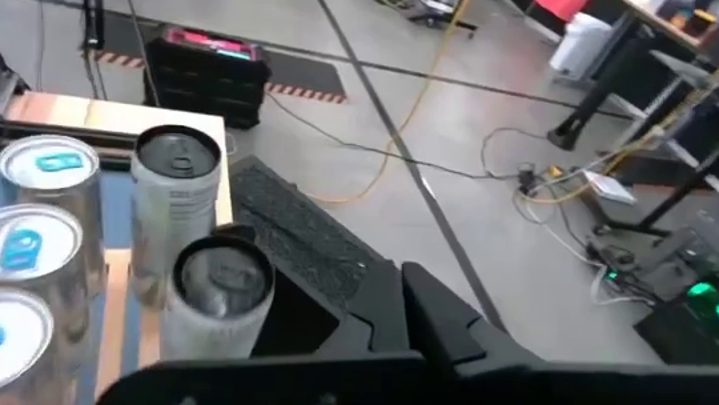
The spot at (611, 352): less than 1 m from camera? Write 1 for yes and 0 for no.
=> 0
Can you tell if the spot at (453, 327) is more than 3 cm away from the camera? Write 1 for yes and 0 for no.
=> 1
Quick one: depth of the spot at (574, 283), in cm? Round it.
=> 227 cm
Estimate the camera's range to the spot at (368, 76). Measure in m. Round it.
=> 3.13 m
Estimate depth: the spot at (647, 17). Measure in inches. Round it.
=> 134 in
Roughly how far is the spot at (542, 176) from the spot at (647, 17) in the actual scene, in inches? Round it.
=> 68 in
